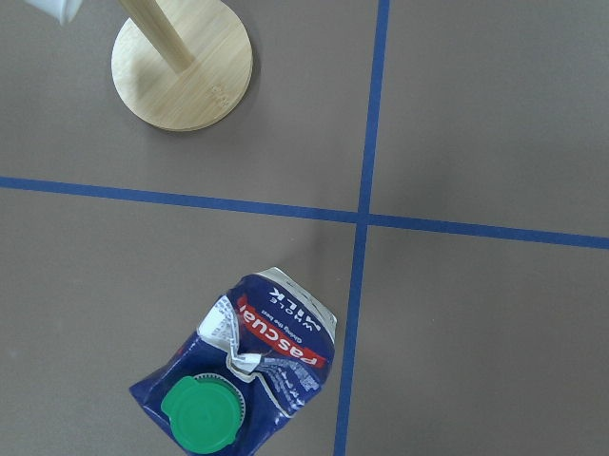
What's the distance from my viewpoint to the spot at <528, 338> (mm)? Its depth is about 375 mm.
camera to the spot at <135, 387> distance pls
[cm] Estimated at 20.6 cm.
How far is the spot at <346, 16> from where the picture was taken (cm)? The camera is 40.0 cm from the spot at <346, 16>.
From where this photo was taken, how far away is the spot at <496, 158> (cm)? Roughly 38.6 cm.
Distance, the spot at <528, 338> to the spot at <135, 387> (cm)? About 31.8 cm.
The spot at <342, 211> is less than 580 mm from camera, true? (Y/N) Y
